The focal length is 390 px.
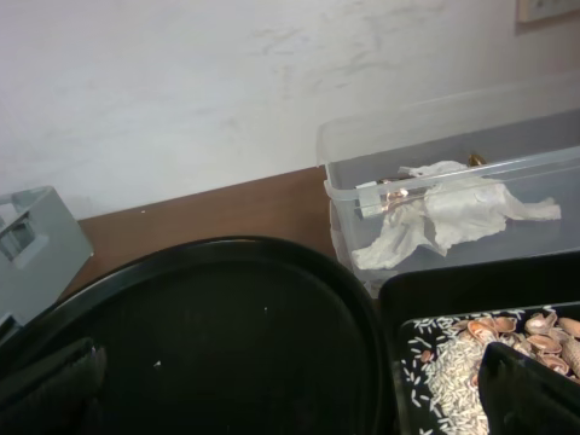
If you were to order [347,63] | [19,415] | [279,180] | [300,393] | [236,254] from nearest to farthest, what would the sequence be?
1. [19,415]
2. [300,393]
3. [236,254]
4. [347,63]
5. [279,180]

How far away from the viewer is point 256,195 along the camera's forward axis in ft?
1.939

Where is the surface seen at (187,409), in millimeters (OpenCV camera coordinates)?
(-76, 142, 289)

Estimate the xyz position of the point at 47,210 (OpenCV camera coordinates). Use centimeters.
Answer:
(-30.3, -0.8, 48.7)

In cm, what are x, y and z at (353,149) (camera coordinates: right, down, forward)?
(7.4, -8.0, 46.1)

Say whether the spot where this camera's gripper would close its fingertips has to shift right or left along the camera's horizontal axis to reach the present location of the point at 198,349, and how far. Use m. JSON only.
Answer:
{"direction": "left", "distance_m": 0.078}

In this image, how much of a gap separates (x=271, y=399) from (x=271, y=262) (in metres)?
0.162

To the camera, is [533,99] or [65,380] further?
[533,99]

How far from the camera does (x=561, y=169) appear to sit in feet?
0.928

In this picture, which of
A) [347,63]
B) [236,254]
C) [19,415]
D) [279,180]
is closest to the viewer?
[19,415]

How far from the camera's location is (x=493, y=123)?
17.87 inches

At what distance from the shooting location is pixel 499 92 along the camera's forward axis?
439 mm

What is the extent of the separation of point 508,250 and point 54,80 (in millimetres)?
605

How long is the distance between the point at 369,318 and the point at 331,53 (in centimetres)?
38.8

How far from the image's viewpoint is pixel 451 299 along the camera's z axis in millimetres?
304

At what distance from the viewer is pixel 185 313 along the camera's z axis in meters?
0.382

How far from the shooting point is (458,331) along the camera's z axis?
29.2 centimetres

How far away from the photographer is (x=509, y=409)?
8.2cm

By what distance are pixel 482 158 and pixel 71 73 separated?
555 millimetres

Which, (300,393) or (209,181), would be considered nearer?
(300,393)

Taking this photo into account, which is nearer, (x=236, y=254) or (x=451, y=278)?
(x=451, y=278)

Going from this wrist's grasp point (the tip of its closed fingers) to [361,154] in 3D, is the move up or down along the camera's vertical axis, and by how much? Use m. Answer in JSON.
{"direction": "up", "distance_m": 0.109}

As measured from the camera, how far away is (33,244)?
0.451m

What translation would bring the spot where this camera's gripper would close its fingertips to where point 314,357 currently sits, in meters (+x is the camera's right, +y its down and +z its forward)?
(0.019, 0.073, 0.208)

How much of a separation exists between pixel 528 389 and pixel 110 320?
1.329 feet

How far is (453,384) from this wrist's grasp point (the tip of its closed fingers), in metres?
0.207

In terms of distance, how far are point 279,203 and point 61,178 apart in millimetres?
362
